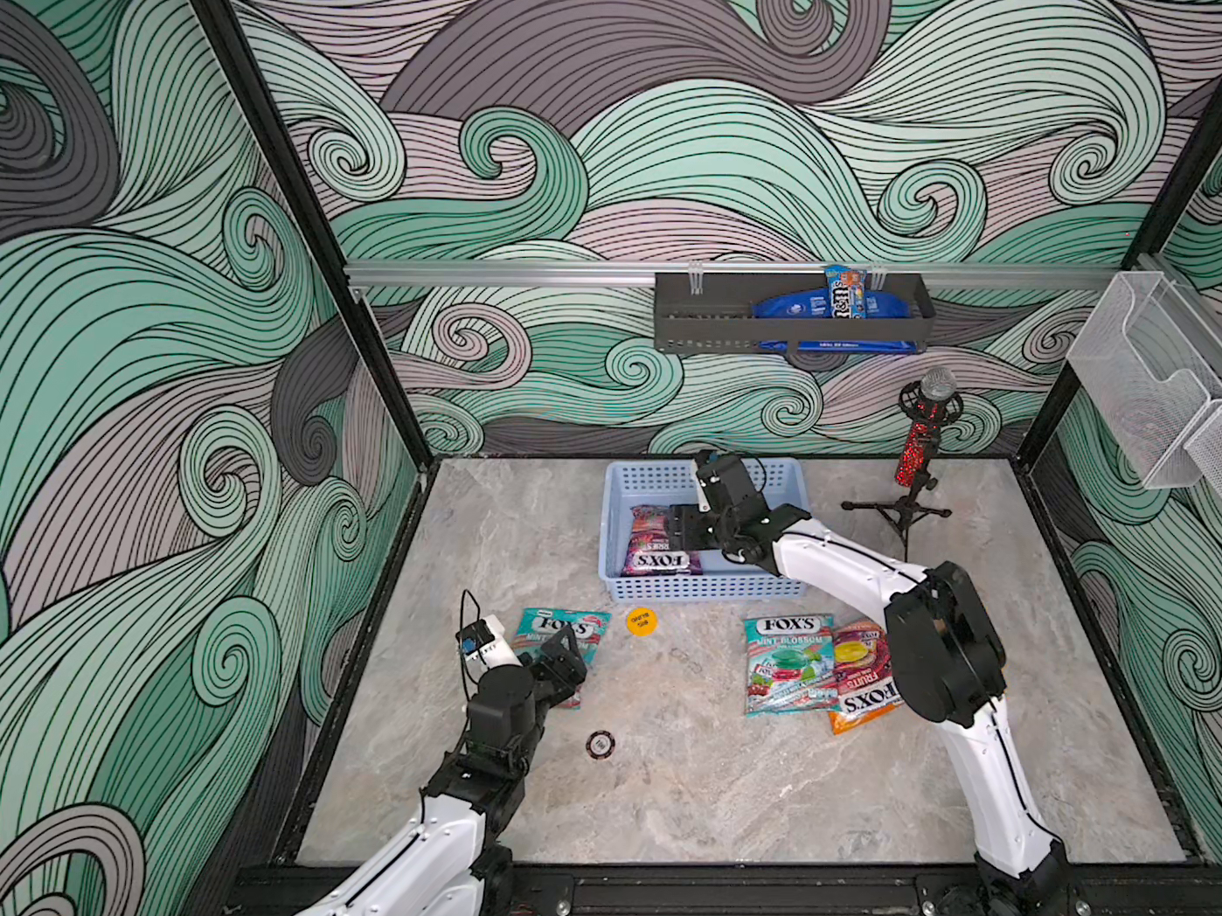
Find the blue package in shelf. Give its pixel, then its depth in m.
(805, 303), 0.949 m
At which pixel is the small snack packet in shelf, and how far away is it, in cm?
(847, 285), 92.7 cm
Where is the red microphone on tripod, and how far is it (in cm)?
(927, 405), 97.7 cm
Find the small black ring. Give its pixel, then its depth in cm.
(600, 745), 87.8 cm
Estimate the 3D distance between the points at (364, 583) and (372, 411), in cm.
29.7
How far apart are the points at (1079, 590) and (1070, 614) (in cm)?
11.7
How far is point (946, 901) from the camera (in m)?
0.730
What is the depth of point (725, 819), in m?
0.819
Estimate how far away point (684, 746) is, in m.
0.879
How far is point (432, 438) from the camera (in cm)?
124.2
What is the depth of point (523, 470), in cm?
122.6
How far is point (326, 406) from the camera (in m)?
0.962
